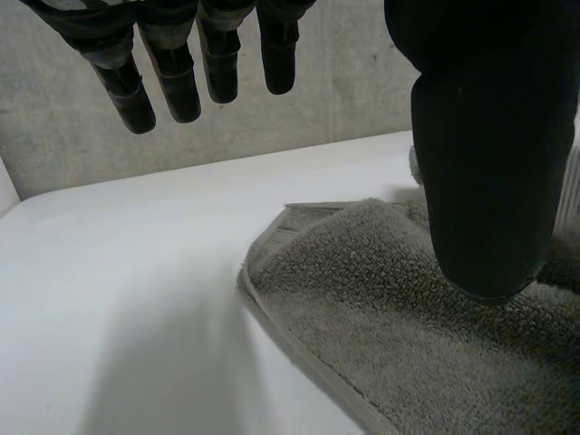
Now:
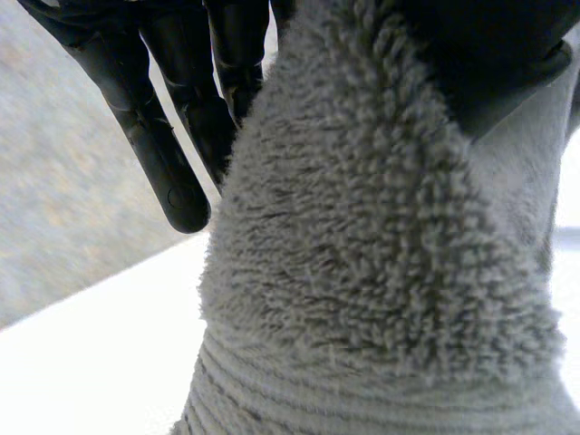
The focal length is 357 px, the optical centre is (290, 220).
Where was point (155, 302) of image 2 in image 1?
[238, 192]
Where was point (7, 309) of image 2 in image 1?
[89, 167]
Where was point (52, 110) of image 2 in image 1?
out of view
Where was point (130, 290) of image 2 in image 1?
[210, 179]
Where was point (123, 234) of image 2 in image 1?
[214, 125]
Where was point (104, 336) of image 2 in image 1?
[180, 209]
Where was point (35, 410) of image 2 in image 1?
[104, 250]
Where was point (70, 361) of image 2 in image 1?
[143, 220]
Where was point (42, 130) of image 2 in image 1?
out of view
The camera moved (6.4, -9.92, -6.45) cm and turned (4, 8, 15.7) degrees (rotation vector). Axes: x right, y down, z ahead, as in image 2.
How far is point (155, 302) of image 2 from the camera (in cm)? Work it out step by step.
In image 1: (238, 192)
Lens distortion: small
With the camera's turn undone = (238, 192) rotated by (-4, -8, -15.7) degrees = (184, 239)
Parallax in y = 239 − 302 = -63 px
Pixels from centre = 239 − 220 = 19 px
Depth = (focal length × move down − pixels from centre × move ahead) / parallax = (357 × (-9.92) − 19 × (-6.45)) / (-63) = (-3541.44 − (-122.55)) / (-63) = -3418.89 / (-63) = 54.3 cm
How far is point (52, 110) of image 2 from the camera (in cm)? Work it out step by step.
In image 1: out of view, so can't triangulate
Depth by eye ≈ 59.3 cm
